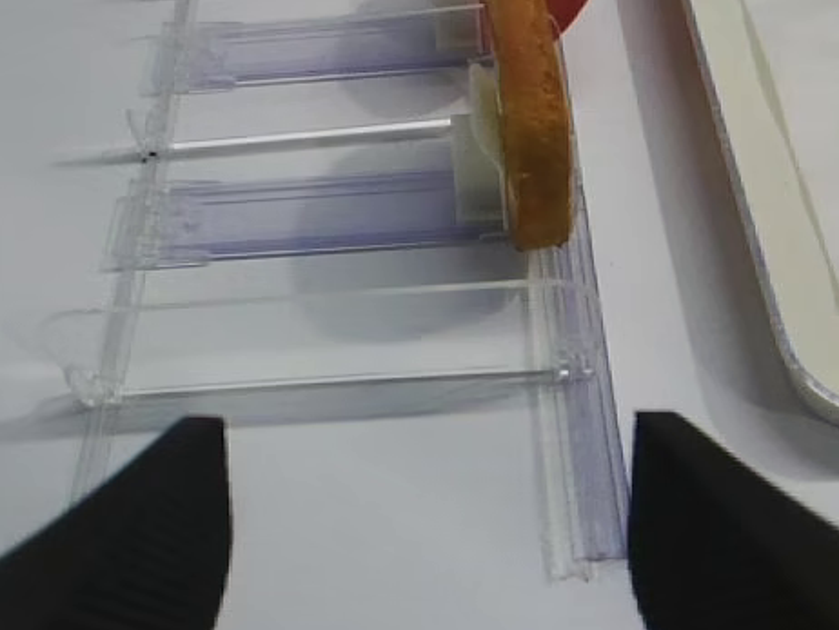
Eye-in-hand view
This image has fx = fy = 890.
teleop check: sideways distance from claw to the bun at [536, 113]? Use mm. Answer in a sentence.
That's 35 millimeters right.
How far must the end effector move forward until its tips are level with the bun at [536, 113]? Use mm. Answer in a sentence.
It's 162 millimeters.
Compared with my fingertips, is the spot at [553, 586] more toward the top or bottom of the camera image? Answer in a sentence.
The spot at [553, 586] is nearer the bottom of the camera image than the fingertips.
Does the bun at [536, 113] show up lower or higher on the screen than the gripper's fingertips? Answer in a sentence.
In the picture, the bun at [536, 113] appears higher than the gripper's fingertips.
